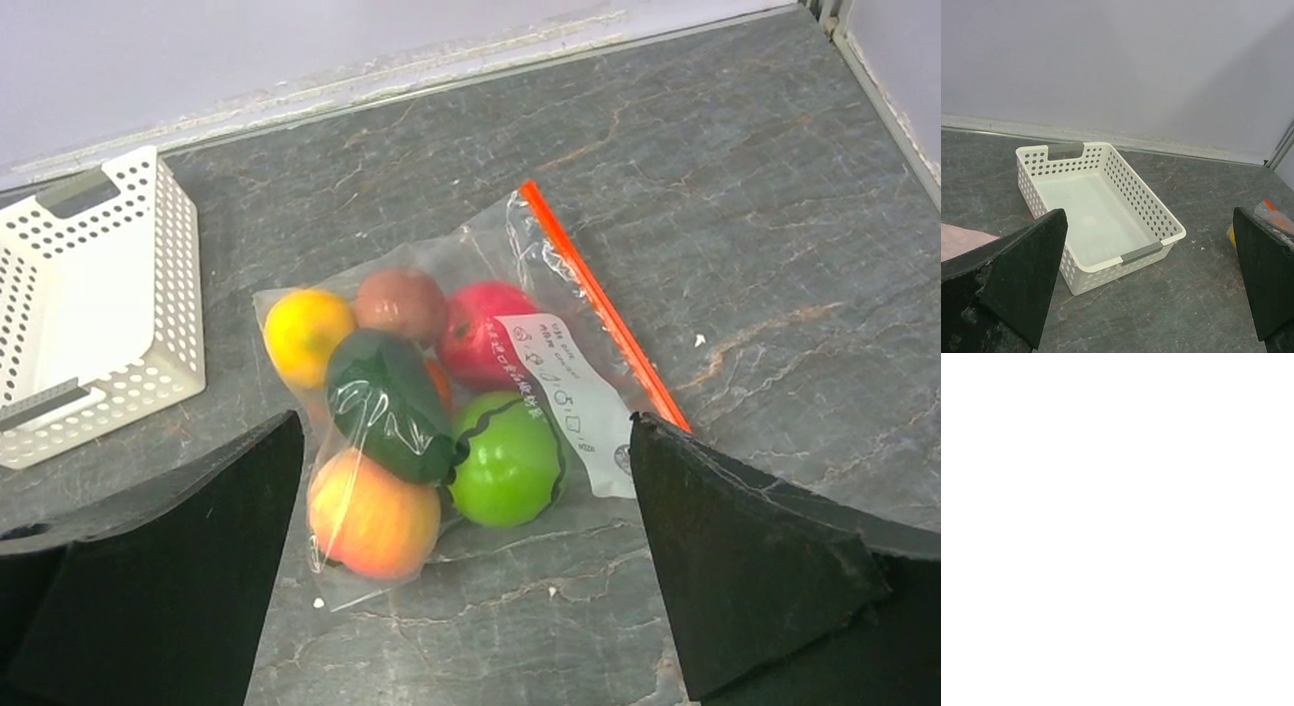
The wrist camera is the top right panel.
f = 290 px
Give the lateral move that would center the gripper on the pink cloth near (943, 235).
31.7 cm to the left

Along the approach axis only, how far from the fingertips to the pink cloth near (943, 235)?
12.8 cm

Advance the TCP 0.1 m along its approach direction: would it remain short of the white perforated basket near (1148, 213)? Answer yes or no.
Yes

